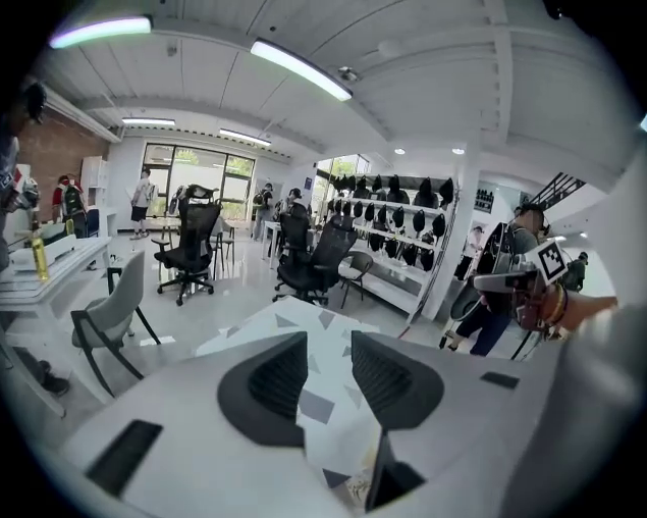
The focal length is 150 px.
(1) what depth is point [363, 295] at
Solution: Maybe 2349 mm.
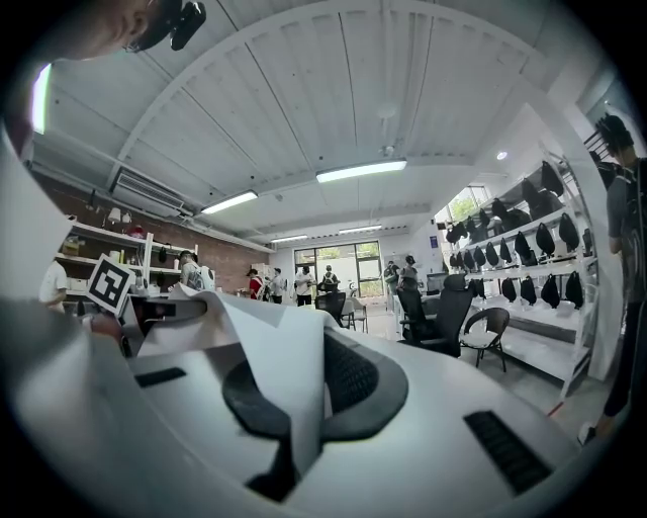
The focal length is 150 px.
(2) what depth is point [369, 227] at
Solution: Maybe 4099 mm.
